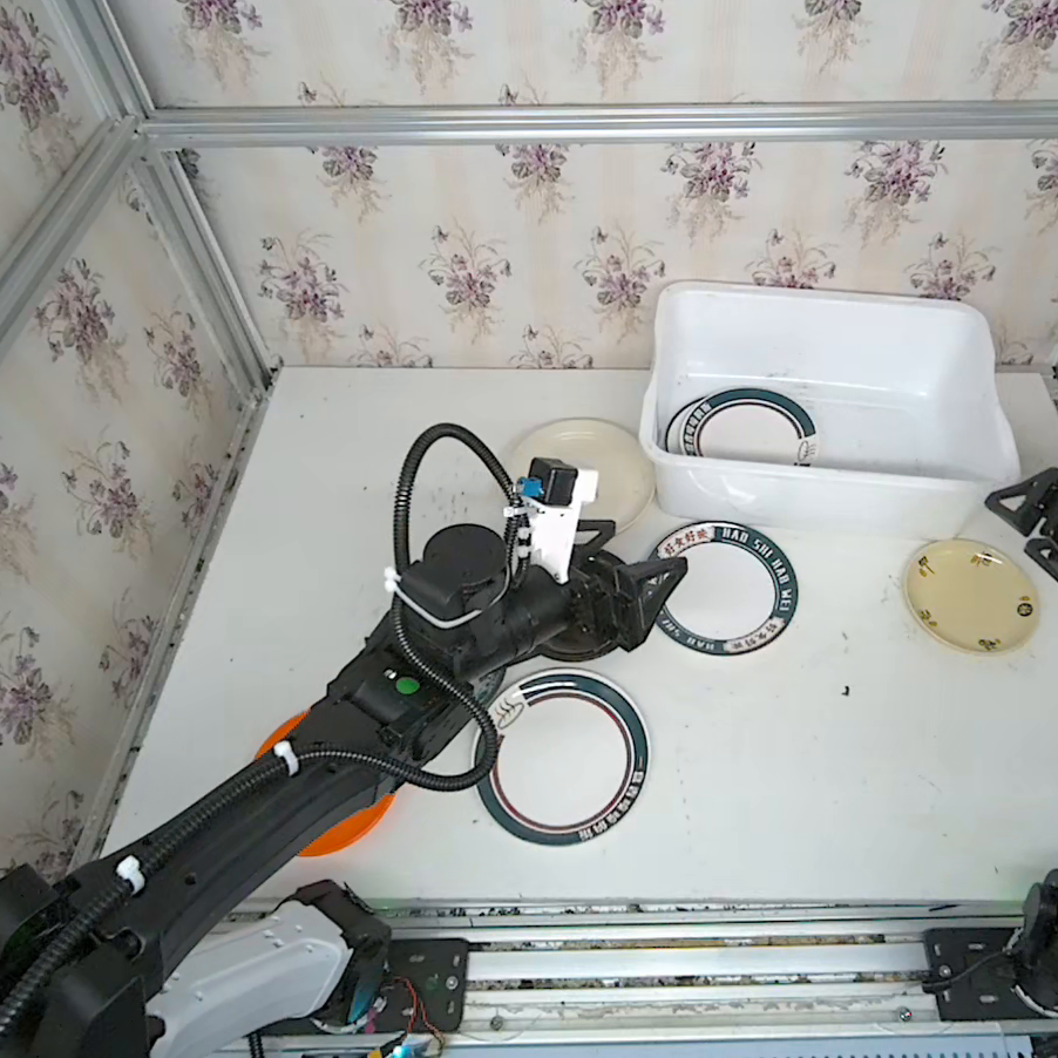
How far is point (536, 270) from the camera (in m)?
1.18
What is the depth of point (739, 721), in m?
0.91
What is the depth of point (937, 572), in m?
1.02
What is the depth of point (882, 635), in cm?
97.7
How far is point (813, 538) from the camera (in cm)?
105.9
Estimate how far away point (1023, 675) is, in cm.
94.7
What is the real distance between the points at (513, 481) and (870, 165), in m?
0.70
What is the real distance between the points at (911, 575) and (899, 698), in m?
0.16
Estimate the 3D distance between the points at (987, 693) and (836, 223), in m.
0.61
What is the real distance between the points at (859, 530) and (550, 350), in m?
0.52
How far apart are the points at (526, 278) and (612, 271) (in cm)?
12.0
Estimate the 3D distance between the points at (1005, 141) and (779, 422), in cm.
44.0
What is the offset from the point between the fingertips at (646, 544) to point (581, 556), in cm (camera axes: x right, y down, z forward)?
-5.9, 1.3, 2.1
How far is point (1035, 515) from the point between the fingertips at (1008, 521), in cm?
8.8
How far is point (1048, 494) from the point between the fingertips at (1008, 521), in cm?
9.6
